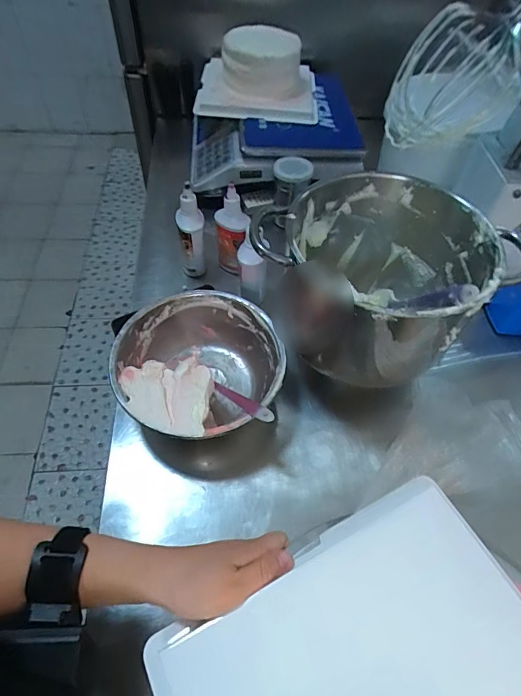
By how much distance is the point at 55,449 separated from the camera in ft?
4.23

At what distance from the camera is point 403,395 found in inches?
23.32

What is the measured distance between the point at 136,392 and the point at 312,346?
0.23m

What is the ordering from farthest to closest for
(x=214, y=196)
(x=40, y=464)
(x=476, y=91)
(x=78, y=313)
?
(x=78, y=313), (x=40, y=464), (x=214, y=196), (x=476, y=91)

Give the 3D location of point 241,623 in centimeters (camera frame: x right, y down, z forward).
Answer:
(-1.4, 20.3, 30.3)

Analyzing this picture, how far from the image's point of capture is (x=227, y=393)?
505 mm

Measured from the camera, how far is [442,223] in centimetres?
50.9

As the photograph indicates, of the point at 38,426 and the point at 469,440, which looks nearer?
the point at 469,440

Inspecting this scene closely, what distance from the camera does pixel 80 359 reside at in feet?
4.82

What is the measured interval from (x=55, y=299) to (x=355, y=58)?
1.29m

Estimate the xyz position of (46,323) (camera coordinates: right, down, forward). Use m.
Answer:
(-0.797, -0.091, 1.531)

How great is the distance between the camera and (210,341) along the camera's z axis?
2.027ft

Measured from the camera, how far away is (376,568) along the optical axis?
1.055 ft

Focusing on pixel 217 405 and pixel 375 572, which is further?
pixel 217 405

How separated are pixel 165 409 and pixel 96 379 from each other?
1.07 m

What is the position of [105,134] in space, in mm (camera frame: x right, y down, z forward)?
(-796, -1092, 2106)

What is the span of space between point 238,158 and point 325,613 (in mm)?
685

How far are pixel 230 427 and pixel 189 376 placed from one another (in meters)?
0.08

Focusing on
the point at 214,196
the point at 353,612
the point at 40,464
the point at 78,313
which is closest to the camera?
the point at 353,612

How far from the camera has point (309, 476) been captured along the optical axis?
50.4cm

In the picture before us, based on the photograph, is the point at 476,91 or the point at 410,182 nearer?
the point at 410,182

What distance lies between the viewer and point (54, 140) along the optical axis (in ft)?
7.15

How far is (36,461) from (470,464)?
4.058 ft
